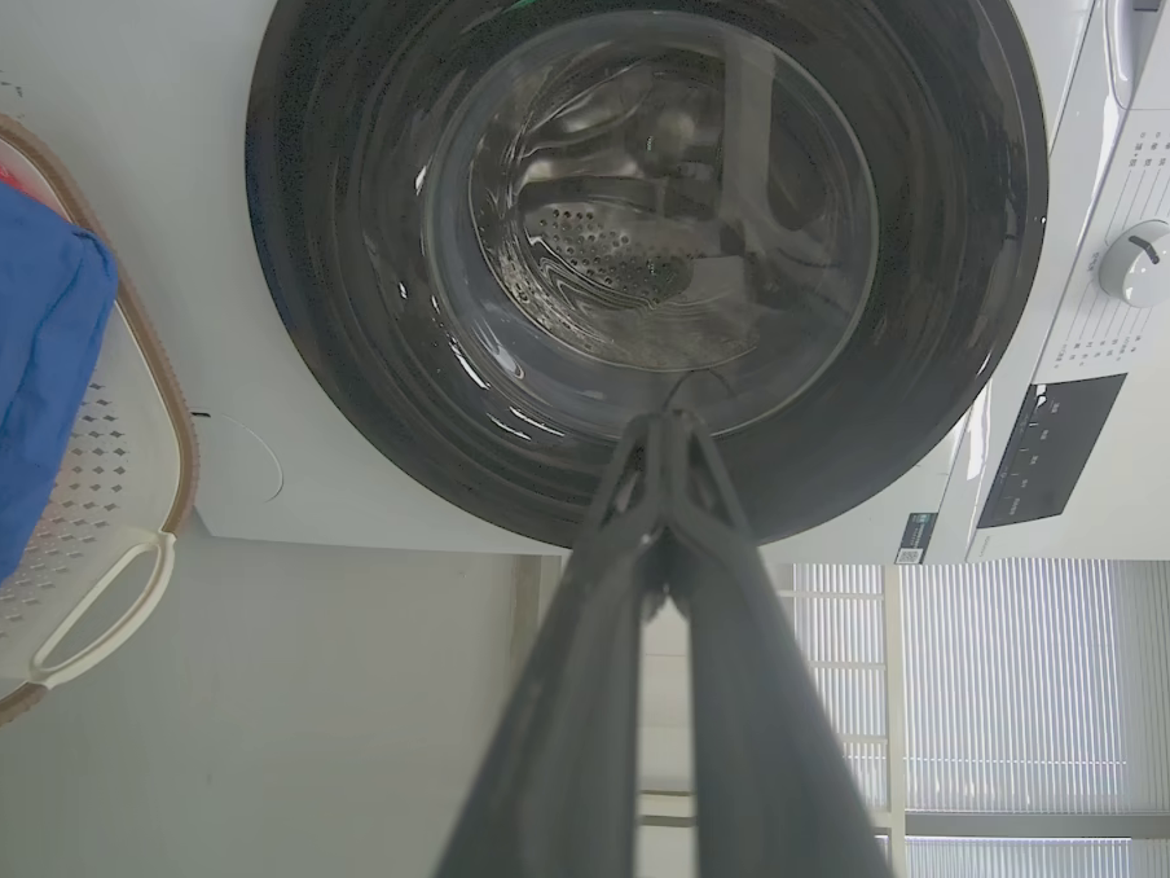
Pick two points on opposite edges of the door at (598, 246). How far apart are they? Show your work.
Real span ≈ 49.1 cm
Edge pixels: (256, 246), (1038, 246)
Apparent span = 1038 - 256 = 782 px
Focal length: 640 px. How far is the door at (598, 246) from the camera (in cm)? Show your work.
Depth = focal length * real span / apparent span = 640 * 49.1 / 782 = 40.2 cm
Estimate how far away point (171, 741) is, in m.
0.618
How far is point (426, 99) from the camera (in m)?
0.376
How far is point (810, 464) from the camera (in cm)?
49.0
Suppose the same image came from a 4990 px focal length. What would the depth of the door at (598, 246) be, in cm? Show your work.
Depth = focal length * real span / apparent span = 4990 * 49.1 / 782 = 313.3 cm
